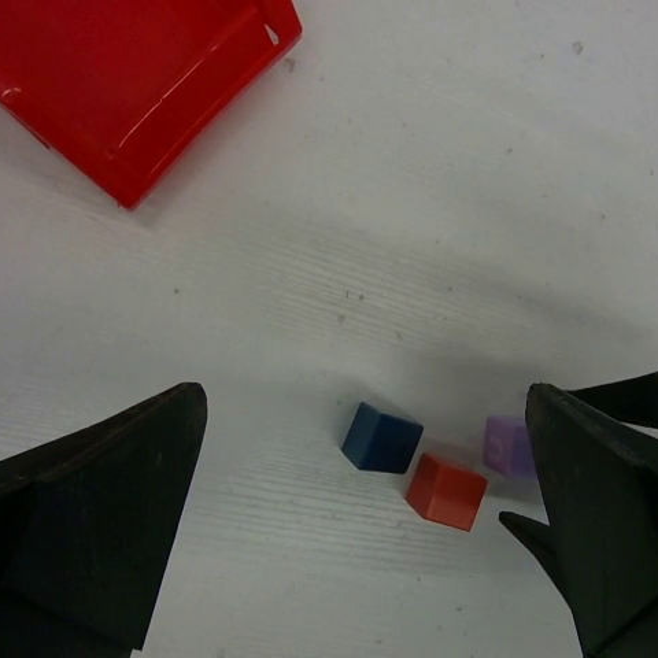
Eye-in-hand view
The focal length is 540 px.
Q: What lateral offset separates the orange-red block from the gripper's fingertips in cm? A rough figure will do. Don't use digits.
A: right four centimetres
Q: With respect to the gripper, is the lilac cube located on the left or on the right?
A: right
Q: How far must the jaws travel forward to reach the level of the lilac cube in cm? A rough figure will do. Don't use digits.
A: seven centimetres
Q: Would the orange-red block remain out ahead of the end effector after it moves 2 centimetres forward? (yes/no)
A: yes
